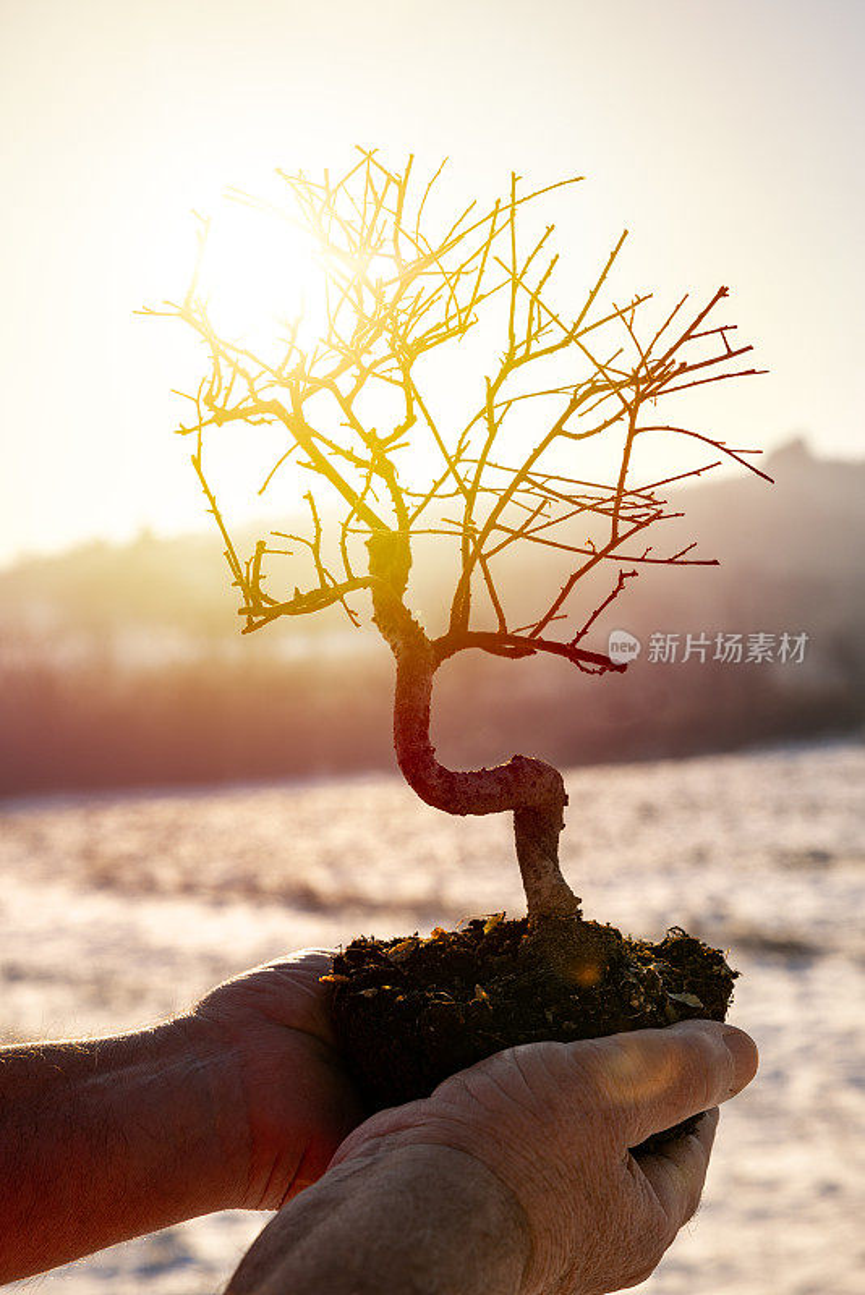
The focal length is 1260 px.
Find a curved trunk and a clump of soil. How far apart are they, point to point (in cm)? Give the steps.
Curved trunk: pixel (467, 785), depth ≈ 50.4 cm
Clump of soil: pixel (509, 997), depth ≈ 48.1 cm
Difference across the image ≈ 8.0 cm
Depth difference = 50.4 − 48.1 = 2.3 cm
Distance = √(difference across the image² + depth difference²) = √(8.0² + 2.3²) = 8.3 cm
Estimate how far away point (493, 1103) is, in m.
0.423
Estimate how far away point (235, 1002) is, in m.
0.539
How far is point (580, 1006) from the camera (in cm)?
47.7
